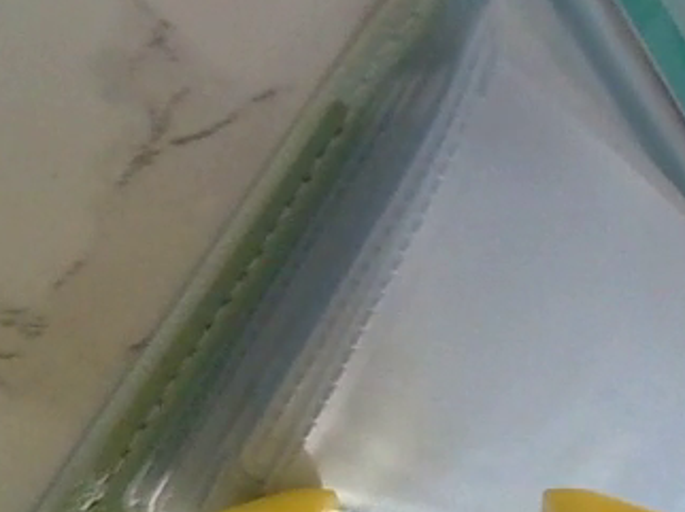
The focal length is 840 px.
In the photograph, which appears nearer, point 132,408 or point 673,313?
point 132,408

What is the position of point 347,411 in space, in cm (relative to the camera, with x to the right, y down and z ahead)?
(0.1, 1.6, 8.7)

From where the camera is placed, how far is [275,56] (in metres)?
0.08

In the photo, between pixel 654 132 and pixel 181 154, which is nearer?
pixel 181 154

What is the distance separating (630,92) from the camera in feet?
0.32

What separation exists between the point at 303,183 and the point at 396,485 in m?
0.04

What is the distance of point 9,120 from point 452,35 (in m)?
0.04

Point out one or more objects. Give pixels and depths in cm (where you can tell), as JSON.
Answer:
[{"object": "clear sleeve", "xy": [560, 298]}, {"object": "card holder", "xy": [209, 340], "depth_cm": 8.7}]

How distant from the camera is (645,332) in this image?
10.8cm

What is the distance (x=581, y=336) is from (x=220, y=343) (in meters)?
0.04

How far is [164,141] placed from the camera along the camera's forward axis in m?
0.08

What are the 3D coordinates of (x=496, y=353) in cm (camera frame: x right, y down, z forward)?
(1.8, 1.1, 9.5)

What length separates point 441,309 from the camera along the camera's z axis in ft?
0.29

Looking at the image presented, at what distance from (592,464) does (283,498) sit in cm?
4.7

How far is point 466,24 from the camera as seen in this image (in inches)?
3.39

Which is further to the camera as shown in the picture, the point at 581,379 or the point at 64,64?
the point at 581,379

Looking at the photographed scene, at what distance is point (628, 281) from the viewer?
103 mm

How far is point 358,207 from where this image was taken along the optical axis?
0.276 ft
